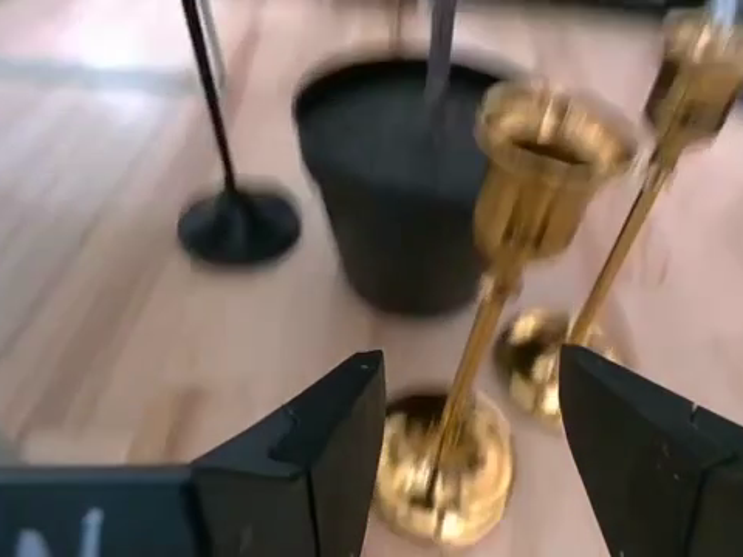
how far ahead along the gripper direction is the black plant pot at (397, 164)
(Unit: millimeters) ~121 millimeters
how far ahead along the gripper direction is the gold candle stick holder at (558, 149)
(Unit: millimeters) ~12 millimeters
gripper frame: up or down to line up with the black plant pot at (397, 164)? up
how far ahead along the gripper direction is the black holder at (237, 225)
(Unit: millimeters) ~175 millimeters
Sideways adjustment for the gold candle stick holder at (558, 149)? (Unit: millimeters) right by 17 millimeters
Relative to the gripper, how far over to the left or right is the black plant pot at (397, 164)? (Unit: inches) left by 1.0 inches
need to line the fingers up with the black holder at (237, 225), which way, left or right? left
